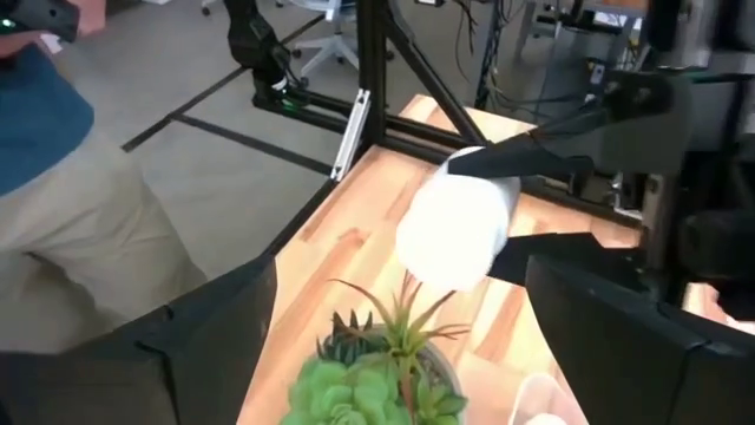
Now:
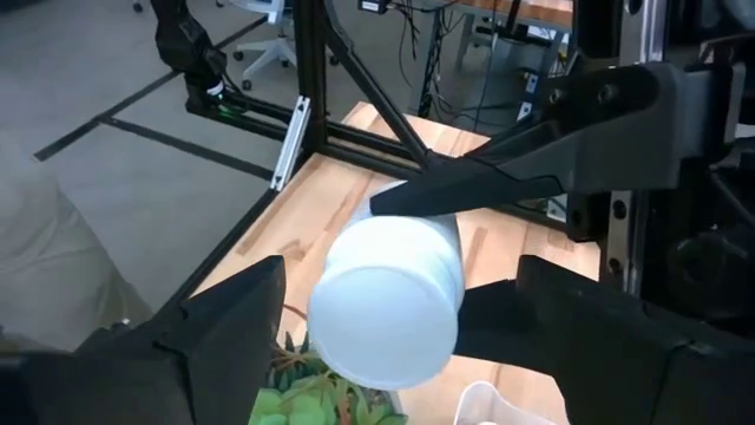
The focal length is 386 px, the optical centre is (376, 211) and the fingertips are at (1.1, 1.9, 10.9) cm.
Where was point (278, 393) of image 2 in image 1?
[344, 366]
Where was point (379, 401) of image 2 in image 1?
[439, 383]
